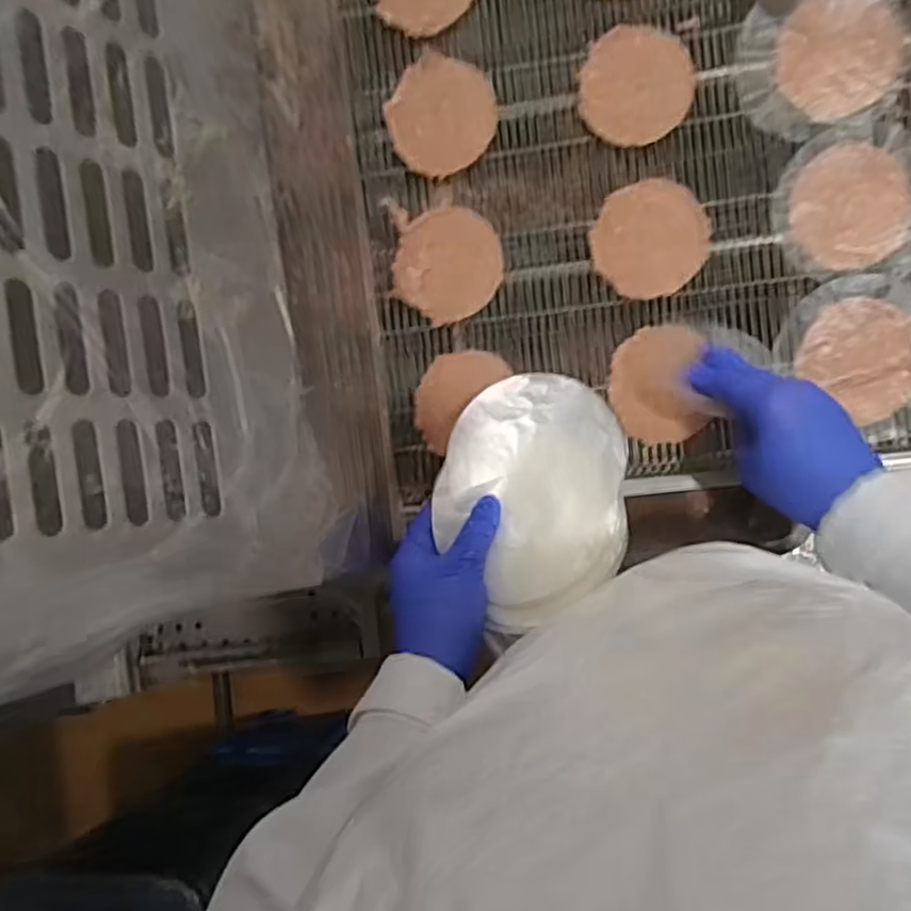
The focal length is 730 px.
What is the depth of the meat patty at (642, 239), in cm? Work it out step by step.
Opposite edges: (649, 178), (649, 301)
Real span ≈ 9.5 cm
Span in the image = 301 − 178 = 123 px
Depth = focal length × real span / span in the image = 730 × 9.5 / 123 = 56.4 cm
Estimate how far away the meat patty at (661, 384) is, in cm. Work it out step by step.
Opposite edges: (661, 325), (661, 445)
Real span ≈ 9.3 cm
Span in the image = 445 − 325 = 120 px
Depth = focal length × real span / span in the image = 730 × 9.3 / 120 = 56.6 cm
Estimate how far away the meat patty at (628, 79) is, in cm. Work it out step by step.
Opposite edges: (636, 25), (636, 149)
Real span ≈ 9.6 cm
Span in the image = 149 − 25 = 124 px
Depth = focal length × real span / span in the image = 730 × 9.6 / 124 = 56.5 cm
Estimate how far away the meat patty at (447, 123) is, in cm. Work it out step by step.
Opposite edges: (438, 51), (438, 181)
Real span ≈ 10.3 cm
Span in the image = 181 − 51 = 130 px
Depth = focal length × real span / span in the image = 730 × 10.3 / 130 = 57.8 cm
